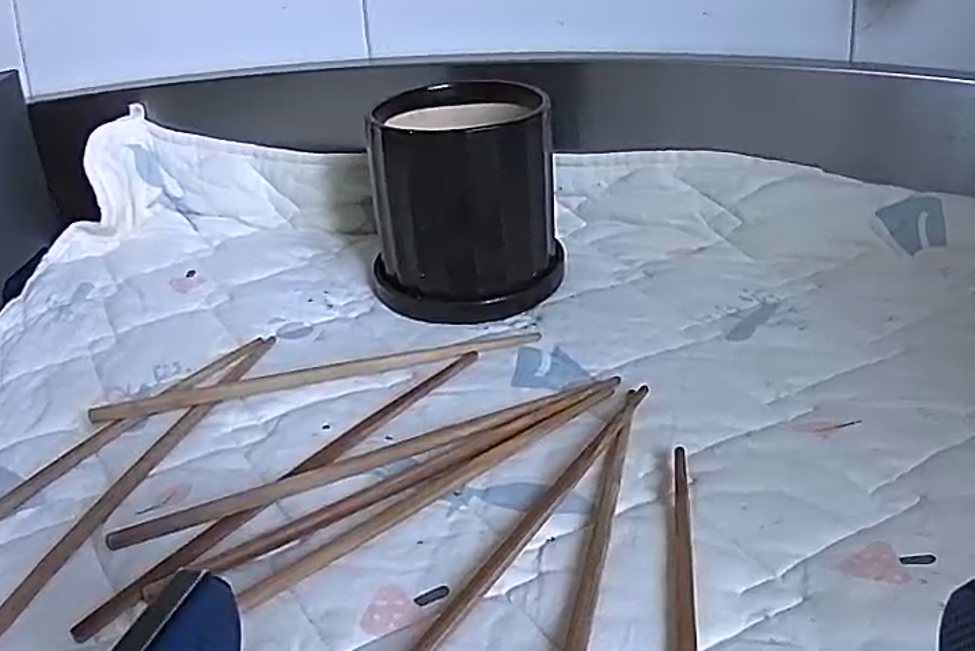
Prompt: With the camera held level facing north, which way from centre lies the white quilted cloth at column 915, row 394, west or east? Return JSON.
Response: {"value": "east"}

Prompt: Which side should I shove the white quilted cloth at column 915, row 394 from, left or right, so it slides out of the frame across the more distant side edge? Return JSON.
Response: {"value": "right"}

